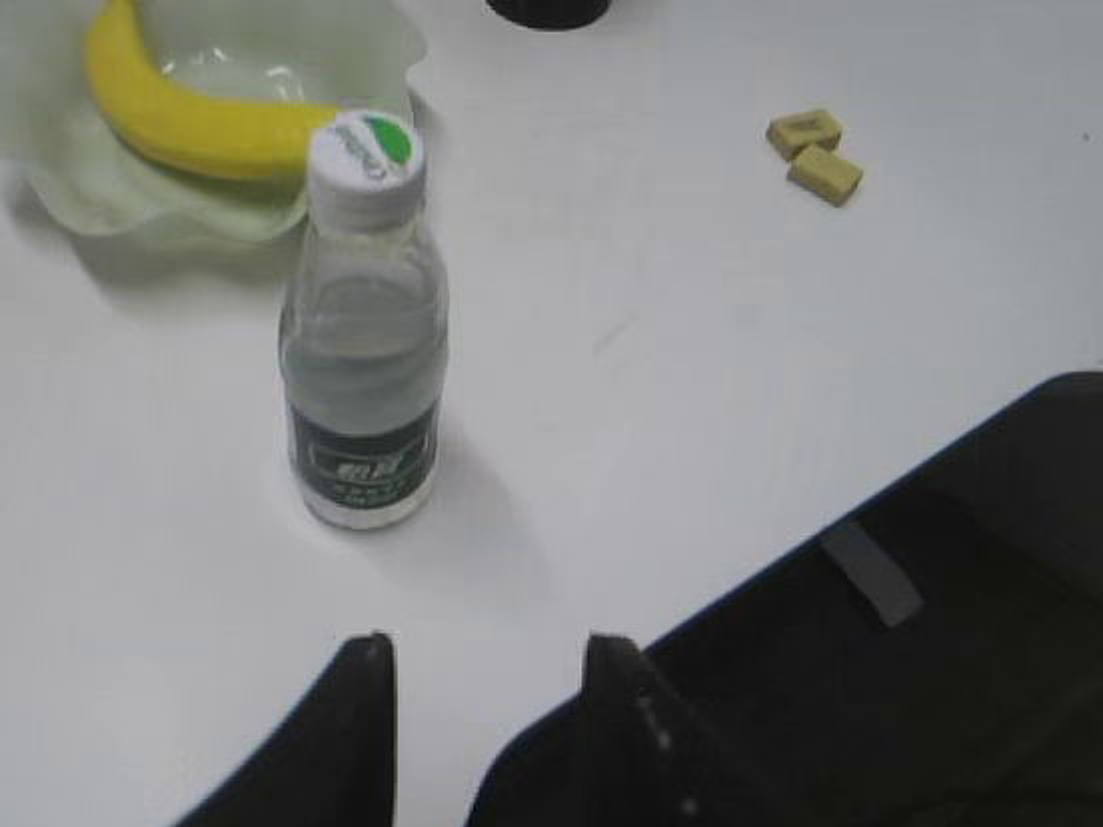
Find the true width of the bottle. Approx. 1.9 inches
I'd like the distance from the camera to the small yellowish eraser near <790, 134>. Approx. 20.0 inches
